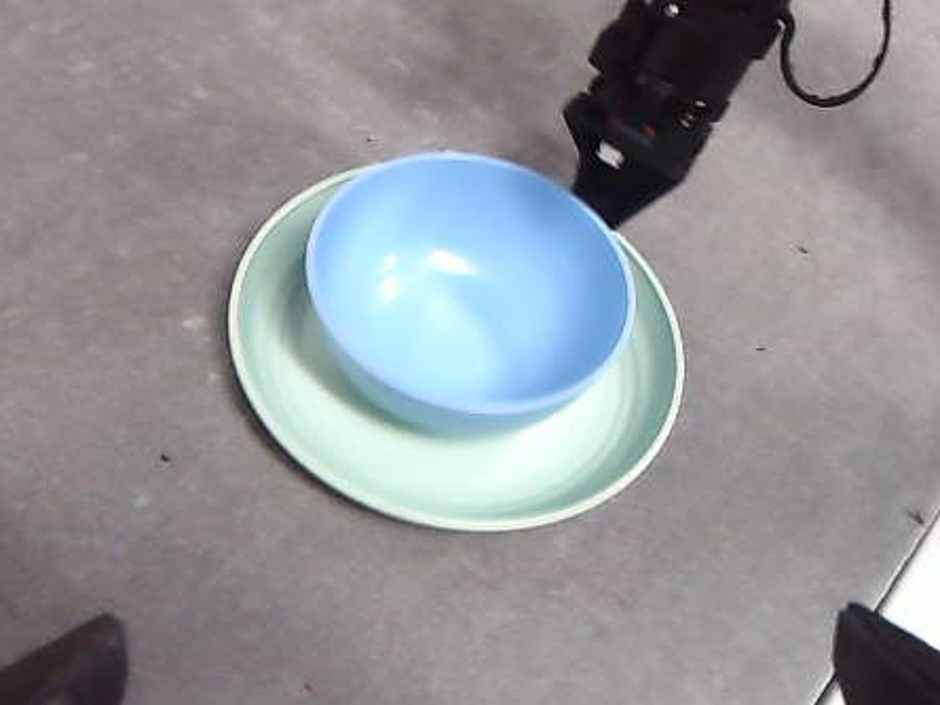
<question>Are you pointing at the blue bowl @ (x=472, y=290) closely enough that the miss is under 15 mm?</question>
<answer>No</answer>
<question>How far is the blue bowl in front of your fingers, counting only the direction they point (mm)? No need to be exact. Reply in plain English.</question>
<answer>341 mm along the approach axis.</answer>
<question>how much further forward from the jaw tips to the green plate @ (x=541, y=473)
[mm] No need to be exact. Reply in plain English.</question>
<answer>Roughly 268 mm.</answer>
<question>Do we move right or left to line up with the green plate? Reply in plain English.</question>
<answer>I'm going with right.</answer>
